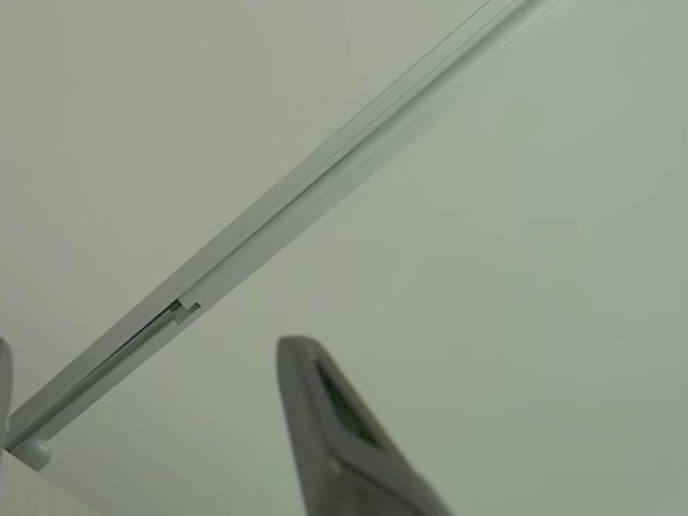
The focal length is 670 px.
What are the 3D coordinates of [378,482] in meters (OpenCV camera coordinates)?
(0.004, 0.027, 0.080)

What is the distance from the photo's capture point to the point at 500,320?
3.178 feet

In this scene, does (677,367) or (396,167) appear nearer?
(396,167)

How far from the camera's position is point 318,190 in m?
0.784

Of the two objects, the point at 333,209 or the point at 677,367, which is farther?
the point at 677,367

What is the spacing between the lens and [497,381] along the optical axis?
1016 millimetres

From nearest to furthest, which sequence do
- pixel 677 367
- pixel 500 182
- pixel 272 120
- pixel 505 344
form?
pixel 272 120 < pixel 500 182 < pixel 505 344 < pixel 677 367

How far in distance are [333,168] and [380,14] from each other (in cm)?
16.3

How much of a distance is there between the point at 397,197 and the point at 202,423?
14.63 inches

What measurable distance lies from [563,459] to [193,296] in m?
0.687

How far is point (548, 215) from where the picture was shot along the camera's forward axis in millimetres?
928

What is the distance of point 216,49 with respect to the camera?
0.664 metres

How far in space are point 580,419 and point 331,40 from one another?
71.5 centimetres

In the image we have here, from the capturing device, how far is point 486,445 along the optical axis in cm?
106.1

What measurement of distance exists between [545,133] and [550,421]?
0.453 meters

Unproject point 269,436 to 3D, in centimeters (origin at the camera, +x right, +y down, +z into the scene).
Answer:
(-9.6, 24.2, 89.7)

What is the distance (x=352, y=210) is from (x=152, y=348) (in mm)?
286

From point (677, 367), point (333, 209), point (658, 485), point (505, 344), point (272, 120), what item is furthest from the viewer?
point (658, 485)

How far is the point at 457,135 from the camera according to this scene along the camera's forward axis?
2.717 ft

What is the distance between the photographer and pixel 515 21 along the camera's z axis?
79.7cm

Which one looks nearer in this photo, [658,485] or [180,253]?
[180,253]

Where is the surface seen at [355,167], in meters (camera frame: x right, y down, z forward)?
(0.011, -0.100, 0.791)

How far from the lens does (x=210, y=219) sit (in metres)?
0.734
